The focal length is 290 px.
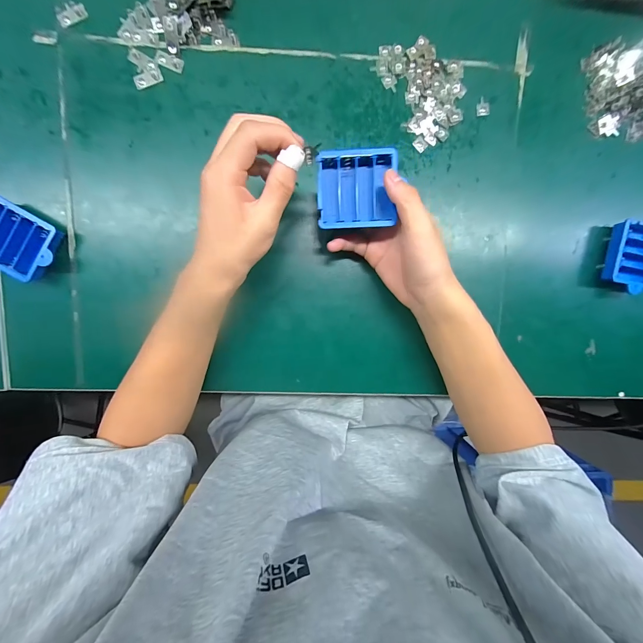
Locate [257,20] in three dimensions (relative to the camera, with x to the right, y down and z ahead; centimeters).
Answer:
(-6.7, -31.4, 29.9)

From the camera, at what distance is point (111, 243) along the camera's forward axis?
0.310 m

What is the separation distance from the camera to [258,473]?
26.9cm

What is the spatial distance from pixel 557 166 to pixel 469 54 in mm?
159

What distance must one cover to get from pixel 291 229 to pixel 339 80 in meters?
0.163

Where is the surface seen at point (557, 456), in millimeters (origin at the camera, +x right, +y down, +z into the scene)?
(230, 131, 279)

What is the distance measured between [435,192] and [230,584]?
38.5cm

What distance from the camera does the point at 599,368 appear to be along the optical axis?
0.351m

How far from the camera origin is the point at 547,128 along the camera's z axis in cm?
32.5

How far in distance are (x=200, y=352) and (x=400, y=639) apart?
0.245m

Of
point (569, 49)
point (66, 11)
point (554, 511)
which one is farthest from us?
point (569, 49)

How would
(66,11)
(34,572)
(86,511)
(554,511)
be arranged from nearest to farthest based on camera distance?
(34,572) < (86,511) < (554,511) < (66,11)

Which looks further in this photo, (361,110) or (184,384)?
(361,110)

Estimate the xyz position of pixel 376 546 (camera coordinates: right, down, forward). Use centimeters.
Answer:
(4.6, 18.8, 23.9)

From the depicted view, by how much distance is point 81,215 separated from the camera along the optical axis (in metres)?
0.307

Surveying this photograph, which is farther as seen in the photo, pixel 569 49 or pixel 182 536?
pixel 569 49

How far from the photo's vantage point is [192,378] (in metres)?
0.287

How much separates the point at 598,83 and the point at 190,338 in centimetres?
51.4

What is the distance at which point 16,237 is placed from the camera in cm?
29.2

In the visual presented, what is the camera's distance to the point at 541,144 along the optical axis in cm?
32.7

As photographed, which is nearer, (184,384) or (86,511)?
(86,511)

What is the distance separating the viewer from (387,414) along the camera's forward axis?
1.525ft

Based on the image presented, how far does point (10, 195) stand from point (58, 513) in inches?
12.29
